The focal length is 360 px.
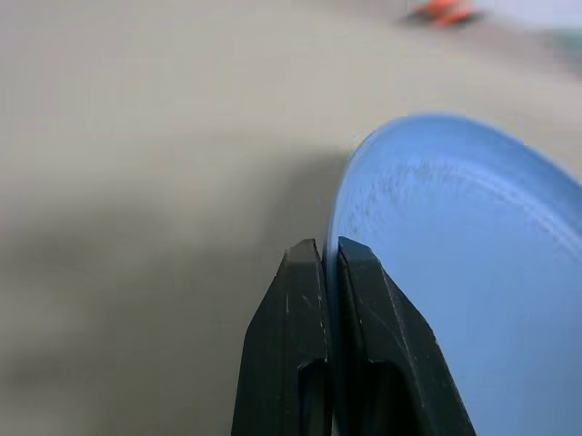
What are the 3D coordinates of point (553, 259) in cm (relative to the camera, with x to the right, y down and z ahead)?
(13.1, 2.0, 17.8)

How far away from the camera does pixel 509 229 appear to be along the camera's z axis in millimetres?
175

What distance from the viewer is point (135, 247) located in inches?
4.76

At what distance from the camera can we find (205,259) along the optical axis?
125mm

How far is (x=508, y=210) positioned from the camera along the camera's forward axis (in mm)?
181

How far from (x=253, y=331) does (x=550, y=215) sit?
0.194 meters

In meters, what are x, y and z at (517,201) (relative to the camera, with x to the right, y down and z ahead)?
(0.118, -0.010, 0.185)

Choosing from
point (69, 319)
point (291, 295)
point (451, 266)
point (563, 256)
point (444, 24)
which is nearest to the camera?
point (291, 295)

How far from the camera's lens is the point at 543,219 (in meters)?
0.187

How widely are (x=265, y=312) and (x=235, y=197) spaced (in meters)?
0.089

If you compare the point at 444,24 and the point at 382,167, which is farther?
the point at 444,24

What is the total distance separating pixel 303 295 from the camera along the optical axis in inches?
2.73

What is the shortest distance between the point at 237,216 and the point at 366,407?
0.309 feet

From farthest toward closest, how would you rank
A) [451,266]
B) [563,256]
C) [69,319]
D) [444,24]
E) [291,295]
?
[444,24] > [563,256] > [451,266] > [69,319] > [291,295]

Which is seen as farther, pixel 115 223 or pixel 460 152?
pixel 460 152

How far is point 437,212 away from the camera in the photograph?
155 millimetres

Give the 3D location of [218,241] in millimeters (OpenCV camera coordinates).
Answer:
(-27, 8, 133)

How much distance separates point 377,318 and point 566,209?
19.1cm

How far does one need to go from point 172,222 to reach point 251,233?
3.0 cm

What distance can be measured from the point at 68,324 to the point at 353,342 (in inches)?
3.21

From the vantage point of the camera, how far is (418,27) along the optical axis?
1.265ft

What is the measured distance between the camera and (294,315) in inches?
2.57

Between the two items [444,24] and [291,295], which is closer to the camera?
[291,295]
